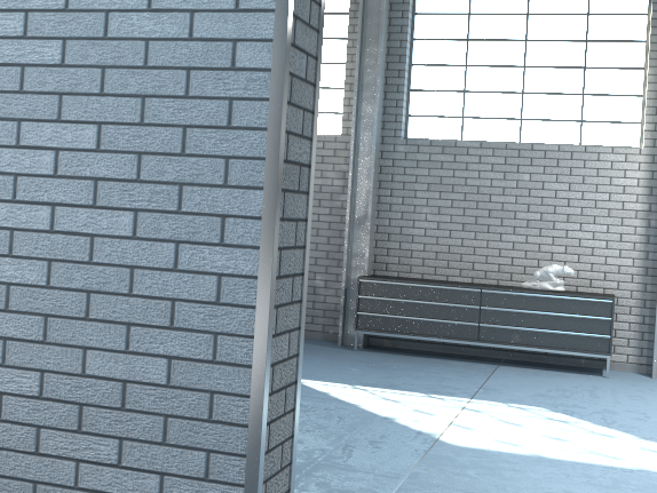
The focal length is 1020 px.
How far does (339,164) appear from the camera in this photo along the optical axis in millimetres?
9928

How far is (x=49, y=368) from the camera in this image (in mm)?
2603

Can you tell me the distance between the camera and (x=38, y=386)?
2.61 metres

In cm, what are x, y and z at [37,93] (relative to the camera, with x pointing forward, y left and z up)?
(260, 76, 40)

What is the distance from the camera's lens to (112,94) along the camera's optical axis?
2.55 m

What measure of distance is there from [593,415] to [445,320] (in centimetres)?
234

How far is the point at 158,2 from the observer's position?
2508mm

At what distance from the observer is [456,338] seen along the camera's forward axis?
9136 millimetres

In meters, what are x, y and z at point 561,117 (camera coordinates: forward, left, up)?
(9.56, -2.18, 1.21)

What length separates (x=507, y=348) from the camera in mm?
8995

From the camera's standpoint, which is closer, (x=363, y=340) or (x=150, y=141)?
(x=150, y=141)

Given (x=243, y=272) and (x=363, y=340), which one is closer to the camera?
(x=243, y=272)

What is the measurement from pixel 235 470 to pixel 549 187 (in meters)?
7.38

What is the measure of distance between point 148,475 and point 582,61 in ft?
25.8

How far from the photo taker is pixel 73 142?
8.45 feet

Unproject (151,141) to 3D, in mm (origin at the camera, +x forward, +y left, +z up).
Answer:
(2518, 443, 264)

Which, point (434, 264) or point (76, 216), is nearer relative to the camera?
point (76, 216)

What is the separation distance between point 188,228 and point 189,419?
1.54 feet

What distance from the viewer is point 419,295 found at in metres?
9.21

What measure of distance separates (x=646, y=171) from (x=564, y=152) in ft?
2.37

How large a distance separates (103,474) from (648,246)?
7480mm
